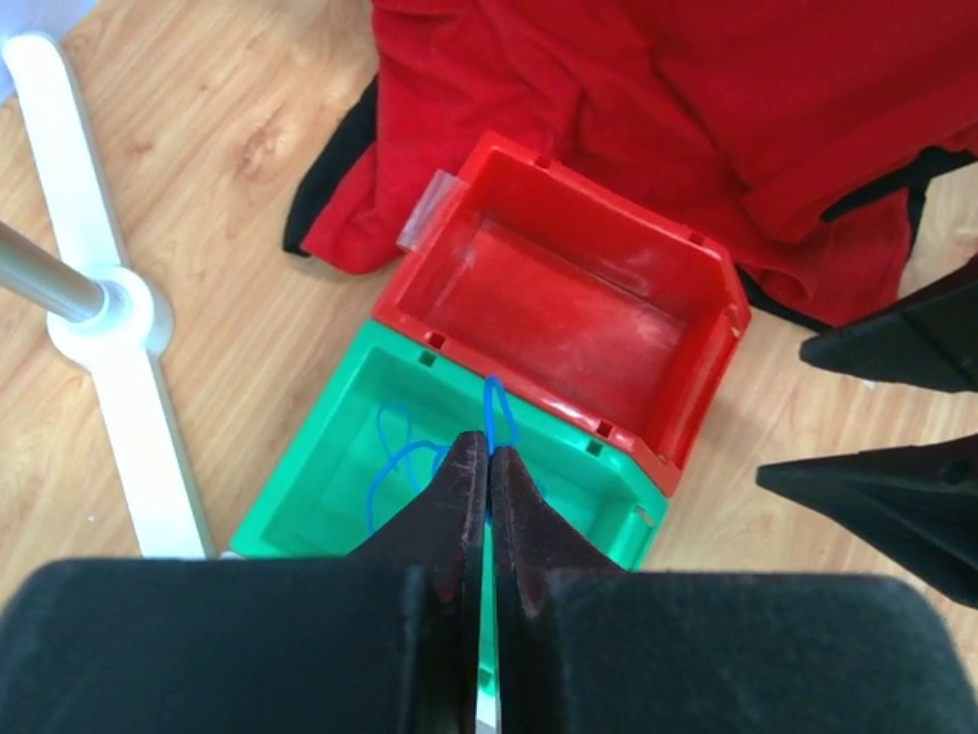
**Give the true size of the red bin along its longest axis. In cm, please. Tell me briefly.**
Estimated 18.1 cm.

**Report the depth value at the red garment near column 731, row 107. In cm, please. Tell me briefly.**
I'd estimate 37.5 cm.

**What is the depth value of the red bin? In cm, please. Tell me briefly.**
About 40.7 cm.

